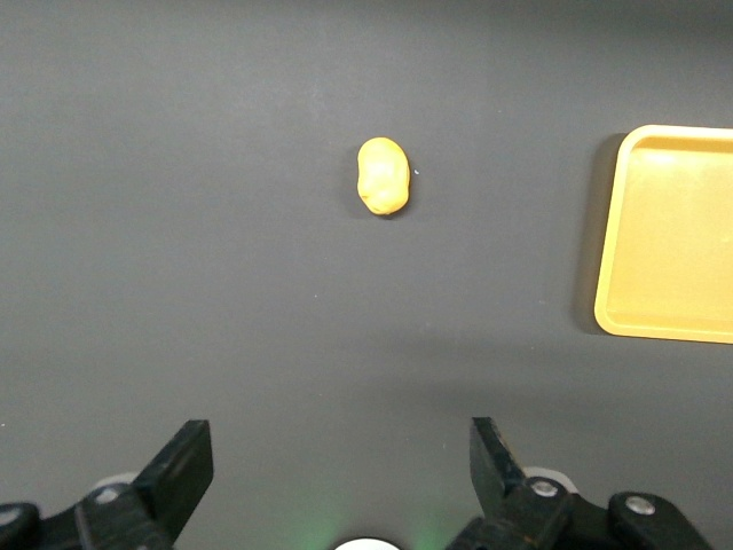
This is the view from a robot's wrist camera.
Horizontally, the potato is offset from the gripper to the right.
Only counting the approach direction, the potato is forward of the fingertip plane by 386 mm.
Seen from the hand camera, aiming at the potato calls for a shift up.
